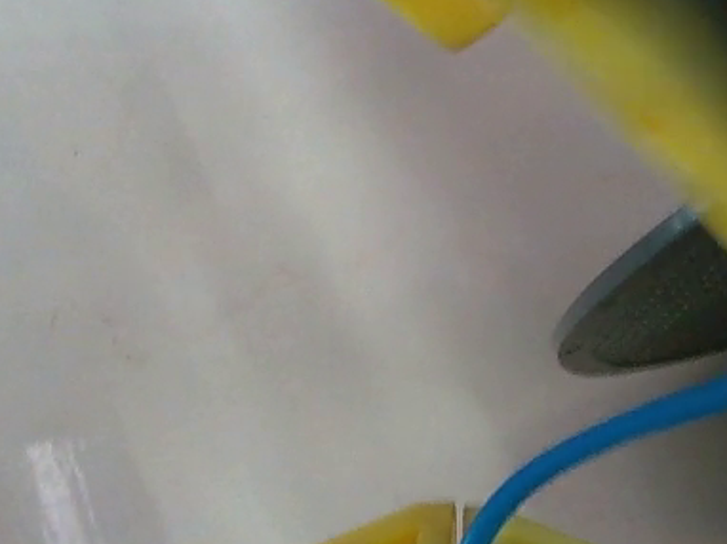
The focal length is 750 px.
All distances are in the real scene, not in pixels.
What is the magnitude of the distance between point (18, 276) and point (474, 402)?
0.161 m

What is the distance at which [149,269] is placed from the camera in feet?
0.869

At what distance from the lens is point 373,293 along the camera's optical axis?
0.827 ft

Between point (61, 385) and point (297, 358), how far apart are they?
77 millimetres

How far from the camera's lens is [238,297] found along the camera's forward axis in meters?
0.258

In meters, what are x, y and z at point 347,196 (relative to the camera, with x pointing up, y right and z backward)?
(0.026, -0.005, -0.265)

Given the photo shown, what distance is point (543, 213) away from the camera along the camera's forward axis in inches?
9.98

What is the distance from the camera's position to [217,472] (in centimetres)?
24.0

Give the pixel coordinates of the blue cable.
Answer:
(648, 427)

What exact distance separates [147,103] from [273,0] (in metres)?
0.063

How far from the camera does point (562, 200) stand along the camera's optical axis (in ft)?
0.834

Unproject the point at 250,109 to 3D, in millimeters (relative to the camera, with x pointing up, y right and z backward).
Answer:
(60, -41, -281)

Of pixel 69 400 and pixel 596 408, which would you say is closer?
pixel 596 408

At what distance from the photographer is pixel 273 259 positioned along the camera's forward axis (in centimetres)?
26.1

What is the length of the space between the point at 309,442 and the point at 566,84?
0.156m

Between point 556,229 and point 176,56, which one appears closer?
point 556,229

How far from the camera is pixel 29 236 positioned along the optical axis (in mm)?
275

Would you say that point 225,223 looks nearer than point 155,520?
No
